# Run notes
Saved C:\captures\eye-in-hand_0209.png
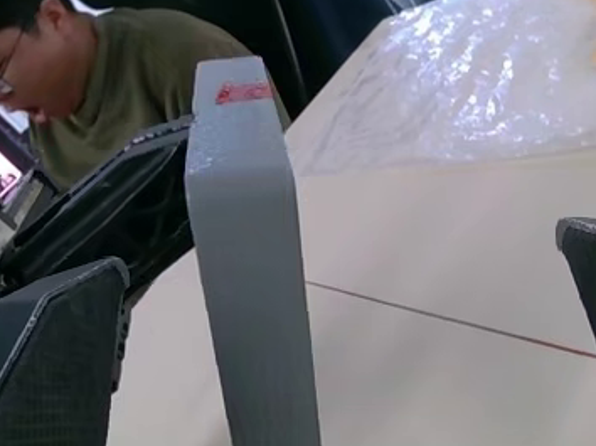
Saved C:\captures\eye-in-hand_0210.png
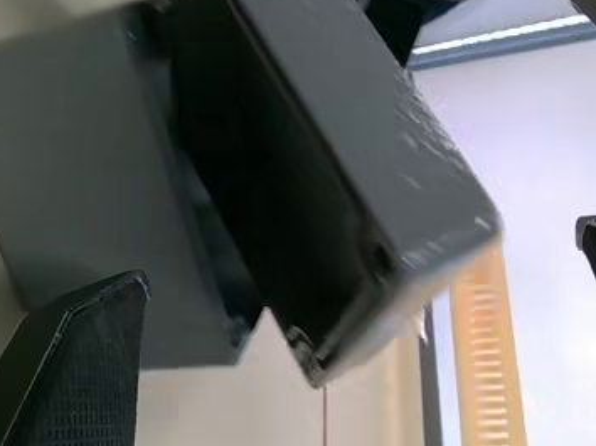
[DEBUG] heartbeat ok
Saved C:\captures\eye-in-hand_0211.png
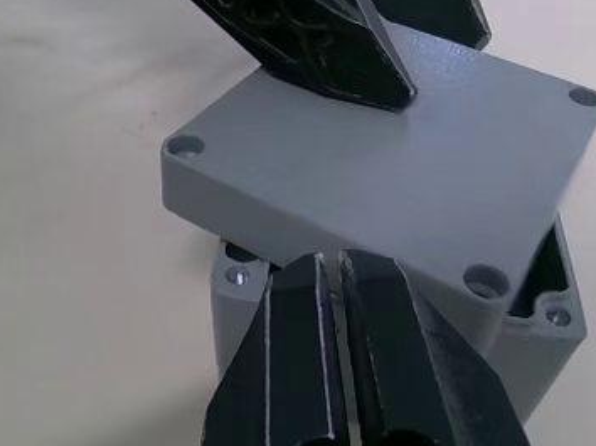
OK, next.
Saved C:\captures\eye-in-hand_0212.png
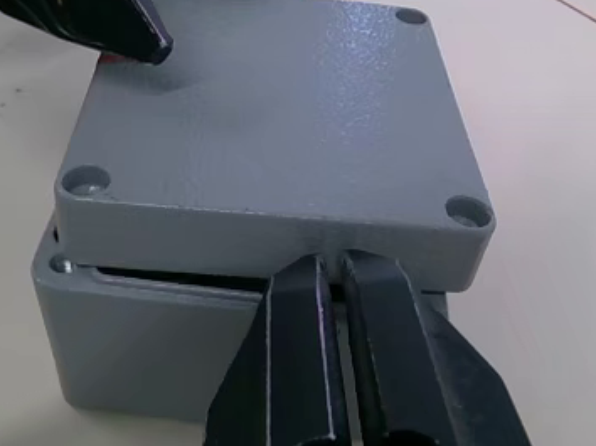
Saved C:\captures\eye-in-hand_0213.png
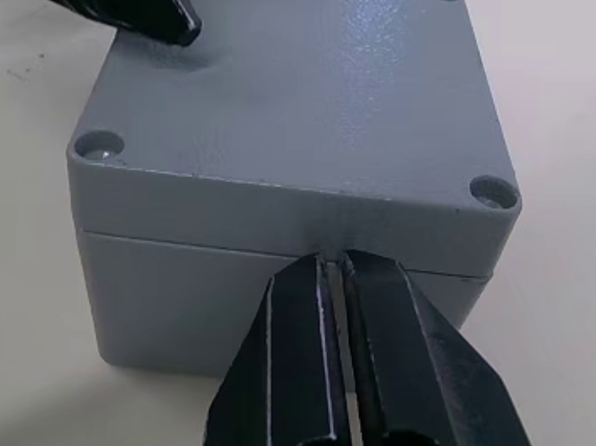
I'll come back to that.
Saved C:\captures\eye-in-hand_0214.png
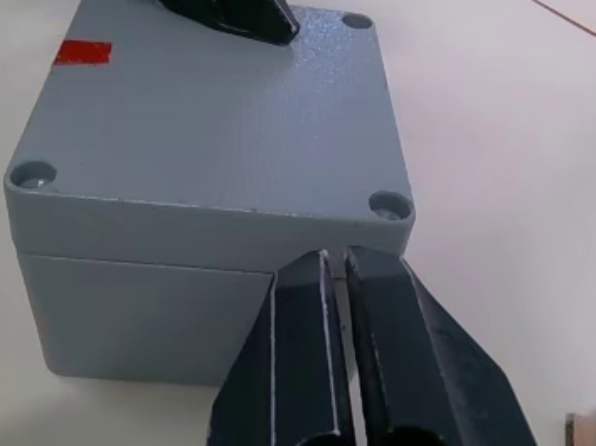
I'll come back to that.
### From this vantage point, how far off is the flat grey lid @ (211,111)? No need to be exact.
12 centimeters, roughly.

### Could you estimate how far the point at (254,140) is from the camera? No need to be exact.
Close to 12 centimeters.

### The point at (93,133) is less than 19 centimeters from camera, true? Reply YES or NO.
YES

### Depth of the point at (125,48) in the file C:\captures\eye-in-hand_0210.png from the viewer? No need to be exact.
It's about 11 centimeters away.

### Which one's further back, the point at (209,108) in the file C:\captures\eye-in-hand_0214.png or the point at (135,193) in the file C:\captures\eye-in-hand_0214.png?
the point at (209,108) in the file C:\captures\eye-in-hand_0214.png

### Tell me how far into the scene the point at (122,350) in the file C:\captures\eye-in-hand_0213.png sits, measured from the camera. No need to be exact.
The depth is 12 centimeters.

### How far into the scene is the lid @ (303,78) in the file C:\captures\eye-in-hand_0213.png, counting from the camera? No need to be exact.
The lid @ (303,78) in the file C:\captures\eye-in-hand_0213.png sits about 11 centimeters away.

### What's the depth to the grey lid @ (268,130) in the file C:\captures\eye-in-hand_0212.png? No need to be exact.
11 centimeters or so.

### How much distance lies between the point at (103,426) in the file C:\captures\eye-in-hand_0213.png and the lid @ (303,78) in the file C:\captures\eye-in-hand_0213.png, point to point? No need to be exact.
My estimate is 7 centimeters.

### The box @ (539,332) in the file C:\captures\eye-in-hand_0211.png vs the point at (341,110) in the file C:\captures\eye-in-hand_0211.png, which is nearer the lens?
Looks like the box @ (539,332) in the file C:\captures\eye-in-hand_0211.png.

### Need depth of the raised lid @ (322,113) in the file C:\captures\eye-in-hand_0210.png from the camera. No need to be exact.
9 centimeters.

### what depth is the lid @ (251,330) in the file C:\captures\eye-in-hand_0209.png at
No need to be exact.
I'd estimate 10 centimeters.

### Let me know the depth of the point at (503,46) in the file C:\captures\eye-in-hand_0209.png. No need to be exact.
Approximately 58 centimeters.

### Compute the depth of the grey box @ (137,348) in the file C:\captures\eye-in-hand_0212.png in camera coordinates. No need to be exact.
The camera is 11 centimeters from the grey box @ (137,348) in the file C:\captures\eye-in-hand_0212.png.

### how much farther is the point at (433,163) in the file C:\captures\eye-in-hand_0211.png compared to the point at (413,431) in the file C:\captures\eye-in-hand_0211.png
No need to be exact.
It's 6 centimeters deeper.

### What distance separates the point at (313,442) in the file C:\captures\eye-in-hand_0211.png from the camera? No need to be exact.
Somewhere near 6 centimeters.

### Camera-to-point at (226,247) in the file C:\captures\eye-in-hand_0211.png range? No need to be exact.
Its depth is about 12 centimeters.

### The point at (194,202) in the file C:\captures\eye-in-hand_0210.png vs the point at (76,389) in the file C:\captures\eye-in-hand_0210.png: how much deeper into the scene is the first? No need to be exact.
The point at (194,202) in the file C:\captures\eye-in-hand_0210.png is 5 centimeters farther back.

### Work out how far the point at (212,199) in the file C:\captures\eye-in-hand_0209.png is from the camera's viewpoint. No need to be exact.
Maybe 9 centimeters.

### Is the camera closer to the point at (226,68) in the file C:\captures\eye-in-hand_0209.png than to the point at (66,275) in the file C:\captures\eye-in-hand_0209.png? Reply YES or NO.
NO

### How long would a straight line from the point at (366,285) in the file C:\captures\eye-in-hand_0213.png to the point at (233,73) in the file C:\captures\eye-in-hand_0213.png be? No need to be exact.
Looks like 4 centimeters.

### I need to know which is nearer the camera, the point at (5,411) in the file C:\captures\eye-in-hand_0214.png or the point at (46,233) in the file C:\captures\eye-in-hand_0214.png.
It looks like the point at (46,233) in the file C:\captures\eye-in-hand_0214.png is nearer.

